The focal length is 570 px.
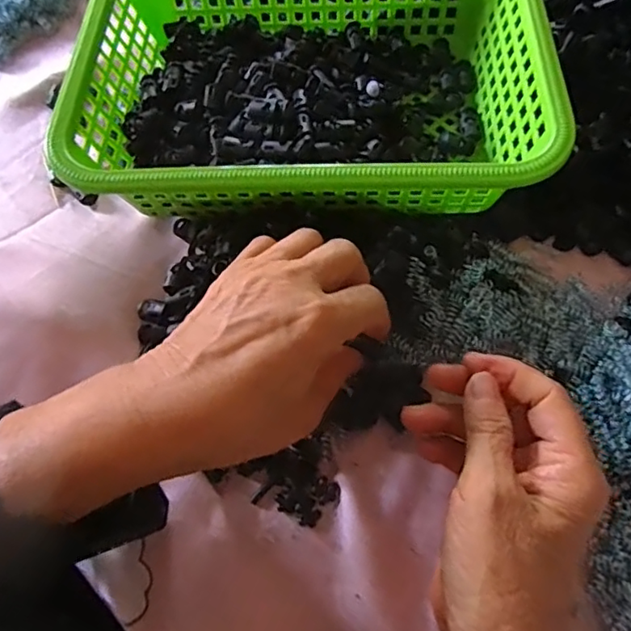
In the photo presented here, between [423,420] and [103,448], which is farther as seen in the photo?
[423,420]

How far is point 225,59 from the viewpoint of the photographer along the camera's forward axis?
15.76 inches

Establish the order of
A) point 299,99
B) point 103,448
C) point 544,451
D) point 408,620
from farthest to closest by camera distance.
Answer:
point 299,99 > point 408,620 > point 544,451 > point 103,448

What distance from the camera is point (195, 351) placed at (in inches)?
9.74

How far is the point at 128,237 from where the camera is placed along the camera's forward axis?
0.386 m

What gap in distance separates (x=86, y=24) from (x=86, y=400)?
25.9 centimetres

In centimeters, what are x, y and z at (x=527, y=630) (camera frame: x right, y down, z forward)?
(8.3, 12.2, 23.4)

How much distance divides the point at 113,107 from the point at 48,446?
9.42 inches

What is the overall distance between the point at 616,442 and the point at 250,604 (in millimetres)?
205

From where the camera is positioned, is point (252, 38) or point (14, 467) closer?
point (14, 467)

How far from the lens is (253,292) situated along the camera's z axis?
256 millimetres

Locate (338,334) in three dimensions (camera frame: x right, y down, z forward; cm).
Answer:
(1.1, 0.8, 25.8)

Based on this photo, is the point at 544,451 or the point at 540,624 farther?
the point at 544,451

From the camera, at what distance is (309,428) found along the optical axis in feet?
0.891

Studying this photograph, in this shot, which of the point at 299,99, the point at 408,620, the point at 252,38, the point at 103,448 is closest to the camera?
the point at 103,448

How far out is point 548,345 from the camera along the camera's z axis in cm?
33.4

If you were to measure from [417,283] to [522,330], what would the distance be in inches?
2.66

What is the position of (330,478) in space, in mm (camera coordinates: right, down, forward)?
(8, 88, 323)

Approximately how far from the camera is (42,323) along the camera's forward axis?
0.341 meters

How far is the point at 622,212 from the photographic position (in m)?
0.365

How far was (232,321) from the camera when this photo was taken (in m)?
0.251

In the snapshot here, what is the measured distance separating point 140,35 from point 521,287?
0.326 m

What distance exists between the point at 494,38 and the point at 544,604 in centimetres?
34.7
